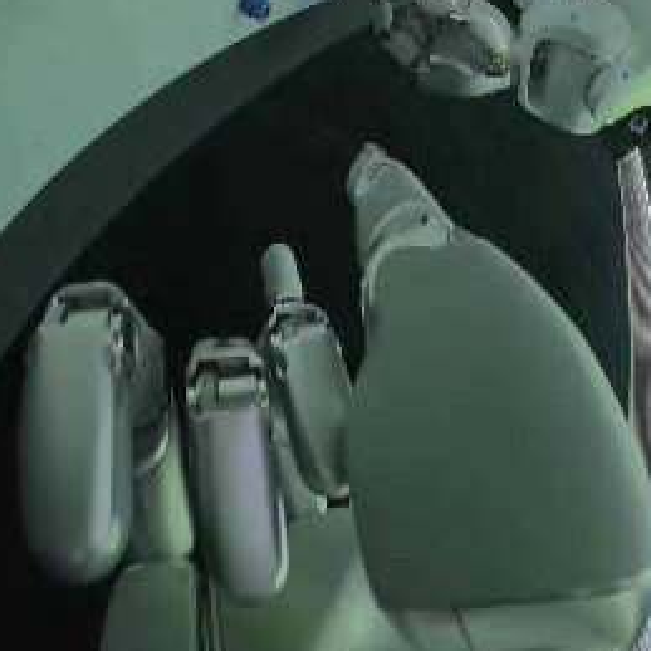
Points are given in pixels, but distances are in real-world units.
The distance of the spot at (x=260, y=38) from the spot at (x=644, y=152) is about 292 cm.
Ranking the spot at (x=642, y=129) and the spot at (x=260, y=38) by depth, the farther comes out as the spot at (x=642, y=129).
The spot at (x=612, y=144) and the spot at (x=96, y=187) are 299 cm apart.
Checking the spot at (x=612, y=144) against the spot at (x=96, y=187), the one with less depth is the spot at (x=96, y=187).
Between the spot at (x=114, y=18) and the spot at (x=642, y=129), the distance is 312 cm.
The spot at (x=114, y=18) lies at roughly 14 cm from the camera.
Relative to the camera, the spot at (x=644, y=152) sits at a depth of 168 cm.
In this image, the depth of the spot at (x=197, y=8) is roughly 19 cm.
